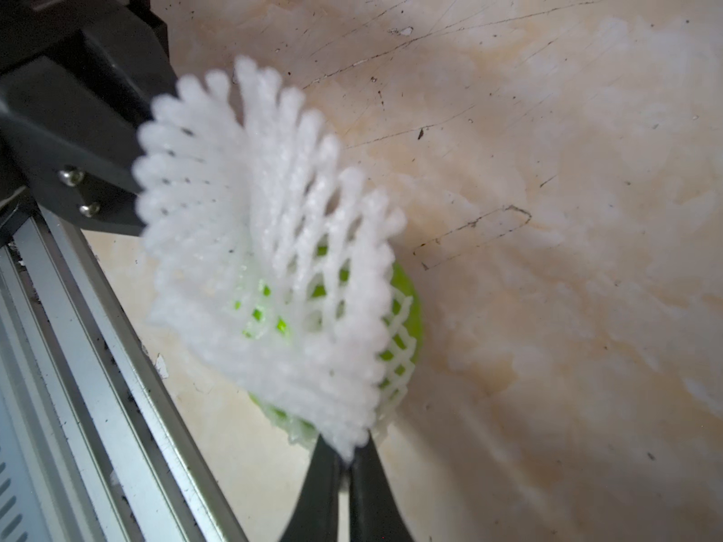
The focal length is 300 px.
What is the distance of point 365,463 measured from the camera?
7.6 centimetres

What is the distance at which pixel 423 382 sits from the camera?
0.149 meters

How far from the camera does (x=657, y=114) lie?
0.157 m

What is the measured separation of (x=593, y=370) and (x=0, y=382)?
35.1cm

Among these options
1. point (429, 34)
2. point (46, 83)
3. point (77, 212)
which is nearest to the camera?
point (46, 83)

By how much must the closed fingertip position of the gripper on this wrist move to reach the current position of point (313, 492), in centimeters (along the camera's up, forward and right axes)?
(0.4, -2.9, -0.3)

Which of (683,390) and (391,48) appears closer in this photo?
(683,390)

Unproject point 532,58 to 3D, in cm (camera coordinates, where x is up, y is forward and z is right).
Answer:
(10.9, 17.4, 9.3)

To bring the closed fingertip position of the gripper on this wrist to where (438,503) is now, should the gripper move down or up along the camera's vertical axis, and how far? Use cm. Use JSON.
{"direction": "down", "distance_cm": 4.6}

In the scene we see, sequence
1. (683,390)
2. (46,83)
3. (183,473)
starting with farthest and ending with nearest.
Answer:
(183,473) → (683,390) → (46,83)

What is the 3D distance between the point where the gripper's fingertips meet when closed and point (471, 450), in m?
0.076

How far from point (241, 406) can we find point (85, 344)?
121mm

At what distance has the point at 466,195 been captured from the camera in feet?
0.539

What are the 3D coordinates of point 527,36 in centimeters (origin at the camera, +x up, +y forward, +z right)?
(12.3, 17.7, 9.2)

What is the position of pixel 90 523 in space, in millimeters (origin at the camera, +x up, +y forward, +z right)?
(-133, 161, -153)

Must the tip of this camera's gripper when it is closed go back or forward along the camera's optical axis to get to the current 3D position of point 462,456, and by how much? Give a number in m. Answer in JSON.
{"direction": "forward", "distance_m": 0.045}

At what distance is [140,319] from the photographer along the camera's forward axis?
0.183 metres

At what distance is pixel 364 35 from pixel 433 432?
221 mm

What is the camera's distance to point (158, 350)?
0.178 meters

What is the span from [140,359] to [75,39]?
16.3 centimetres

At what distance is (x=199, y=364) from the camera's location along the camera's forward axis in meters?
0.171

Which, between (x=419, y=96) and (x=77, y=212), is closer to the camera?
(x=77, y=212)

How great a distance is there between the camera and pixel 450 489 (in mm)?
138

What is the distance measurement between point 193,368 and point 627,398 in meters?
0.211

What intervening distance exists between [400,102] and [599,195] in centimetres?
11.2

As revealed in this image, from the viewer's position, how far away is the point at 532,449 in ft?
0.449

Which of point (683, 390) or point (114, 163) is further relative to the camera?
point (683, 390)
